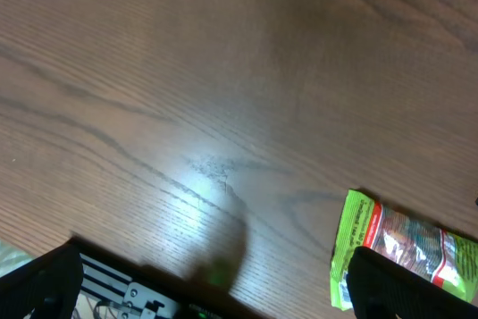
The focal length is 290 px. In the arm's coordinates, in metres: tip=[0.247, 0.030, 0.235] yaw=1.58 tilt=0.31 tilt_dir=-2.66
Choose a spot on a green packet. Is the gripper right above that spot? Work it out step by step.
Green packet: at (451, 260)
Where the gripper would land: (241, 149)
Gap right in the picture ≈ 0.217 m
Gap up in the picture ≈ -0.100 m
Picture right, in the arm's axes = (cos(yaw), sin(yaw)) = (cos(1.58), sin(1.58)) = (-0.009, 1.000)
Picture up, in the arm's axes = (-sin(yaw), cos(yaw)) = (-1.000, -0.009)
Move = gap right * picture right + gap up * picture up = 0.217 * (-0.009, 1.000) + (-0.100) * (-1.000, -0.009) = (0.098, 0.218) m
New position = tip + move = (0.247, 0.030) + (0.098, 0.218) = (0.345, 0.248) m
Distance to move = sqrt(0.098^2 + 0.218^2) = 0.239 m
Lined up (within 0.02 m)? 0.239 >= 0.02, so no
